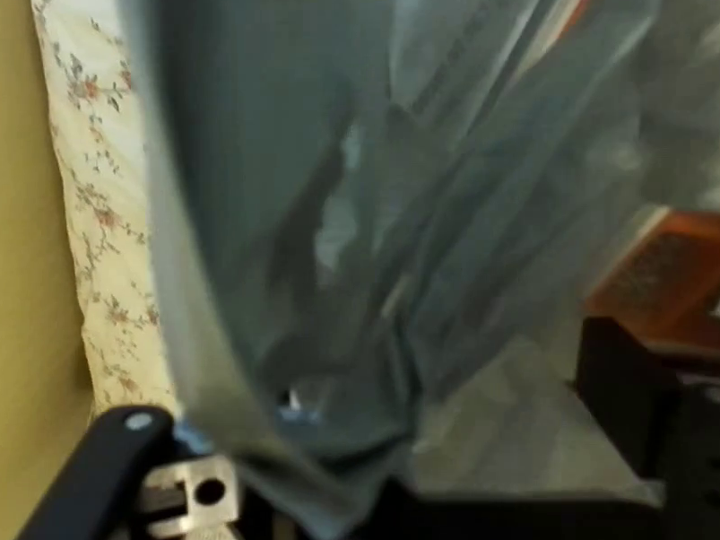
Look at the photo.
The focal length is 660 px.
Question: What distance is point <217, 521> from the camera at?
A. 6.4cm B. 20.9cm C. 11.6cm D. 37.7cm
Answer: C

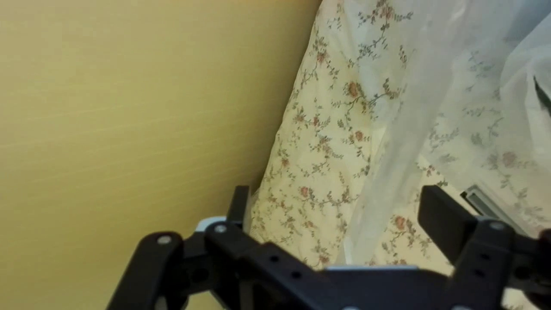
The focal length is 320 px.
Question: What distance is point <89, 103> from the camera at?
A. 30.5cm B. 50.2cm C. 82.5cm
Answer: C

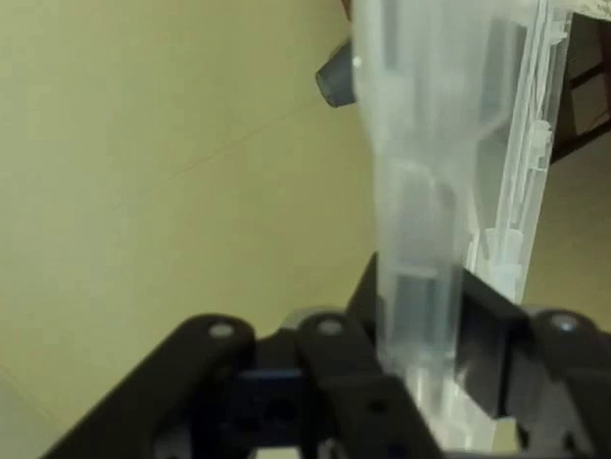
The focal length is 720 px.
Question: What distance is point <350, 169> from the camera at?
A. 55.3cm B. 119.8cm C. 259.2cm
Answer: C

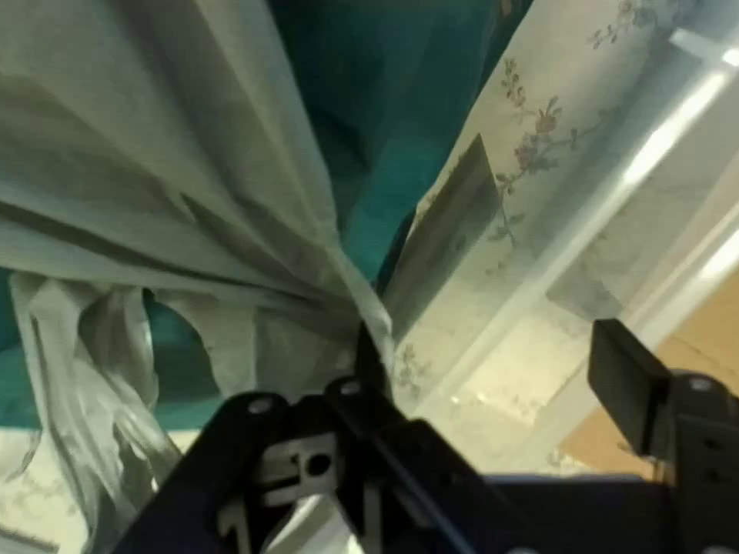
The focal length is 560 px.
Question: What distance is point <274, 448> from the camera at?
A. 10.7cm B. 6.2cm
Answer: A

